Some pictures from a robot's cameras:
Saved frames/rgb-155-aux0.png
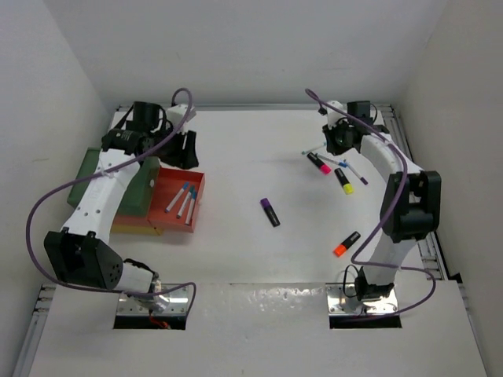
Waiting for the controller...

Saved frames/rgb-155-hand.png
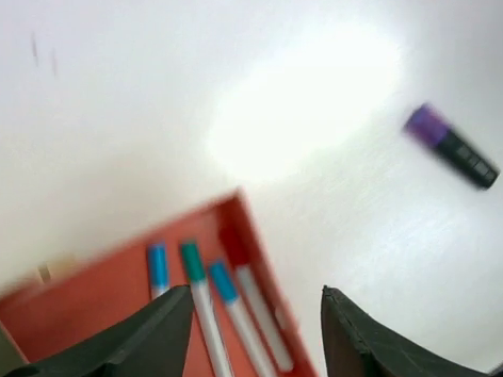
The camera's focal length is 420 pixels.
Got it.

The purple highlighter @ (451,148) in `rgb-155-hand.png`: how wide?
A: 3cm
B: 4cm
A
